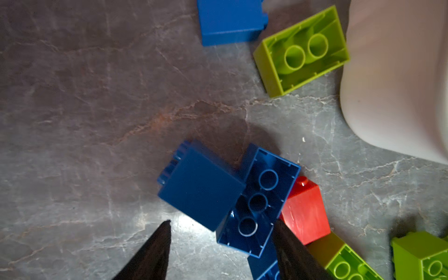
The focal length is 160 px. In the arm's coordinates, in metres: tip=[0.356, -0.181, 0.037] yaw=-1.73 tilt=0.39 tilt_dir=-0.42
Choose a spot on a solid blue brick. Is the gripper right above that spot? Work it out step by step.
Solid blue brick: at (201, 188)
Spot straight below the gripper: (219, 223)
Gap right in the picture ≈ -0.011 m
Gap up in the picture ≈ 0.026 m
Picture right, in the arm's axes = (cos(yaw), sin(yaw)) = (cos(-1.73), sin(-1.73)) = (-0.159, -0.987)
Picture up, in the arm's axes = (-sin(yaw), cos(yaw)) = (0.987, -0.159)
Move = gap right × picture right + gap up × picture up = -0.011 × (-0.159, -0.987) + 0.026 × (0.987, -0.159) = (0.027, 0.007) m
Goal = tip + move = (0.356, -0.181) + (0.027, 0.007) = (0.383, -0.174) m
Distance to move = √(0.027² + 0.007²) = 0.028 m
Lined up (within 0.02 m)? 0.028 ≥ 0.02, so no
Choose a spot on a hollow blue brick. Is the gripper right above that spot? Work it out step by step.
Hollow blue brick: at (261, 206)
Spot straight below the gripper: (219, 223)
Gap right in the picture ≈ 0.028 m
Gap up in the picture ≈ 0.008 m
Picture right, in the arm's axes = (cos(yaw), sin(yaw)) = (cos(-1.73), sin(-1.73)) = (-0.159, -0.987)
Picture up, in the arm's axes = (-sin(yaw), cos(yaw)) = (0.987, -0.159)
Move = gap right × picture right + gap up × picture up = 0.028 × (-0.159, -0.987) + 0.008 × (0.987, -0.159) = (0.003, -0.029) m
Goal = tip + move = (0.356, -0.181) + (0.003, -0.029) = (0.359, -0.210) m
Distance to move = √(0.003² + (-0.029)²) = 0.029 m
Lined up (within 0.02 m)? 0.029 ≥ 0.02, so no
